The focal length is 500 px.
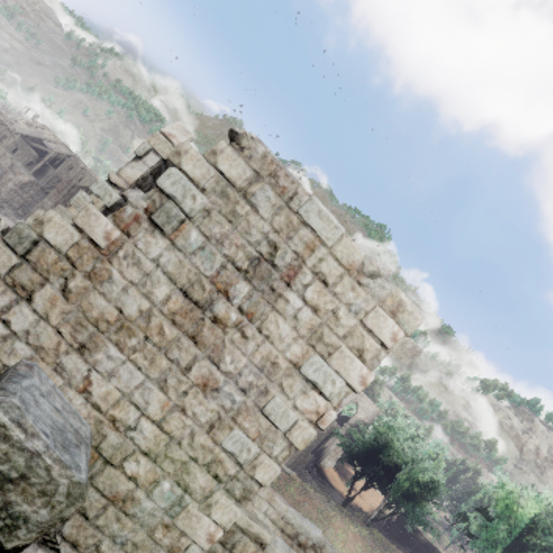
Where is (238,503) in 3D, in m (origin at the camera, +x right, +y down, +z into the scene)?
(-0.58, 3.56, 7.56)

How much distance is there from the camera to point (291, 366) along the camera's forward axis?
7748 mm

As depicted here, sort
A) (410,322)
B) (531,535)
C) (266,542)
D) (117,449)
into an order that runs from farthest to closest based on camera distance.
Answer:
1. (531,535)
2. (266,542)
3. (410,322)
4. (117,449)

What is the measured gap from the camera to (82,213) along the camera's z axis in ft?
24.1

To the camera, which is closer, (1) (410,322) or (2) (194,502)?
(2) (194,502)

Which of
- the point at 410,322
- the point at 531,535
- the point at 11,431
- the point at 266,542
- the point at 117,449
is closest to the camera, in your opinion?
the point at 11,431

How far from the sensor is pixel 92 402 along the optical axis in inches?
288

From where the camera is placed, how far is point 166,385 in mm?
7474

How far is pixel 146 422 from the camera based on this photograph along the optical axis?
7414 mm

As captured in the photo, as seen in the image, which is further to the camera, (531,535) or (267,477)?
(531,535)

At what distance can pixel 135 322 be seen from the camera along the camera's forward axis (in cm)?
745

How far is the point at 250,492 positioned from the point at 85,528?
247cm

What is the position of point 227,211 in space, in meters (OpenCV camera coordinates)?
(-0.73, -0.95, 7.69)

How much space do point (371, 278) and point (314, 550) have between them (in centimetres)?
797

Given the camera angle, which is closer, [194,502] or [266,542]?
[194,502]

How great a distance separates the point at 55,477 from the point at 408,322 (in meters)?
6.45

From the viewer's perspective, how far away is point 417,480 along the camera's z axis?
1778 inches

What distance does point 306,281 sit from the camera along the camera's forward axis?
308 inches

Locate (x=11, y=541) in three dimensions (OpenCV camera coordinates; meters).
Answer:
(-1.29, 1.31, 2.42)

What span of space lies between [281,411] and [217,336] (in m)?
1.54

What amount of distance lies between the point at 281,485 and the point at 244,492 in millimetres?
33947

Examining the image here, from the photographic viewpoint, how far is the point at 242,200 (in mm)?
7733

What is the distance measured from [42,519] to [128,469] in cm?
527
